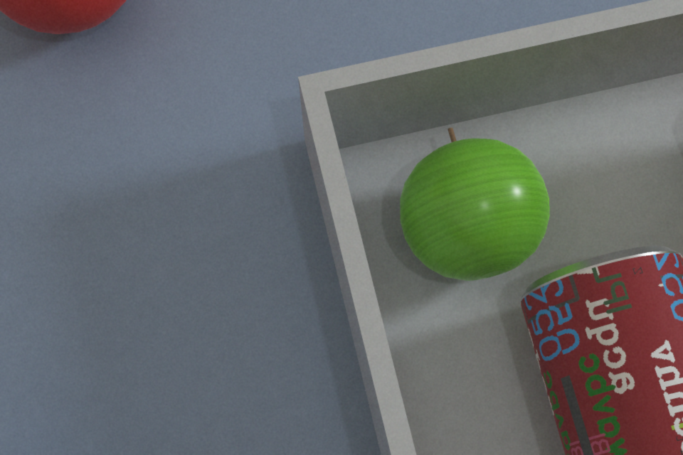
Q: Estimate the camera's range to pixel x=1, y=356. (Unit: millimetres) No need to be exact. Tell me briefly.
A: The depth of pixel x=1, y=356 is 486 mm.
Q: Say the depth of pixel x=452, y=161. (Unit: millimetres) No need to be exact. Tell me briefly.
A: Pixel x=452, y=161 is at a depth of 444 mm.
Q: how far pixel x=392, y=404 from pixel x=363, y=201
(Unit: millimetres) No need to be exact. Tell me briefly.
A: Going straight from pixel x=392, y=404 to pixel x=363, y=201 covers 132 mm.
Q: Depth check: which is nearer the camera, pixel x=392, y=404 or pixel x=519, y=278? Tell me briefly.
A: Measured from the camera, the closer of pixel x=392, y=404 and pixel x=519, y=278 is pixel x=392, y=404.
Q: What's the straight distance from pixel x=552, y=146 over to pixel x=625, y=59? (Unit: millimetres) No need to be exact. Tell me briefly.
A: The direct distance between pixel x=552, y=146 and pixel x=625, y=59 works out to 56 mm.
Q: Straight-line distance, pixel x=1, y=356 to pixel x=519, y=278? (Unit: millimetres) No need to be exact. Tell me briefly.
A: The real-world distance between pixel x=1, y=356 and pixel x=519, y=278 is approximately 255 mm.
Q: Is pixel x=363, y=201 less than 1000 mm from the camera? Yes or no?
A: yes
